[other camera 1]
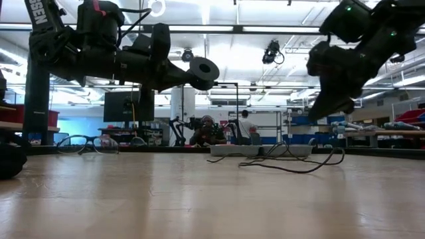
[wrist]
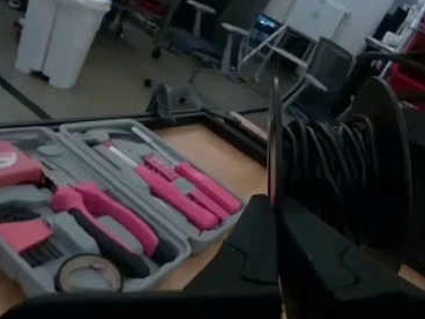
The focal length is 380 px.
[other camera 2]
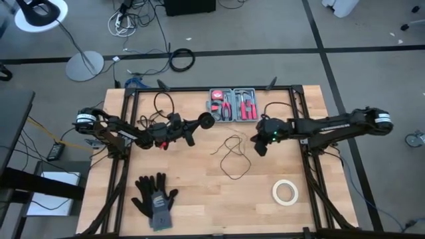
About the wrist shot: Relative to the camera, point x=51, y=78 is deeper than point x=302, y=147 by 2.37 m.
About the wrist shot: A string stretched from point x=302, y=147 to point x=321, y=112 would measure 3.20 m.
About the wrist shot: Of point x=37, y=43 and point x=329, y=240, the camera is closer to point x=329, y=240.
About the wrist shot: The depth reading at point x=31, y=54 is 2.45 m.
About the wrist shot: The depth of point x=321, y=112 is 3.18 m.
